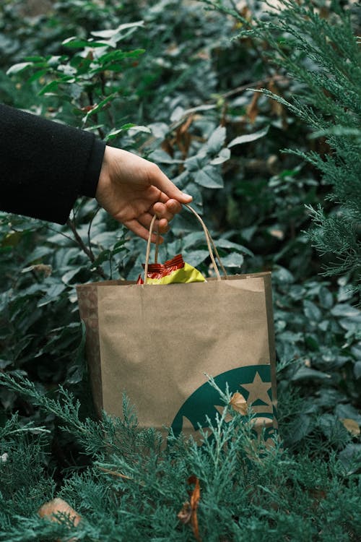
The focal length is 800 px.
1. Grasp planning: width of the brown paper bag @ (181, 348)?
A. 10 inches B. 3 inches C. 20 inches D. 5 inches
A
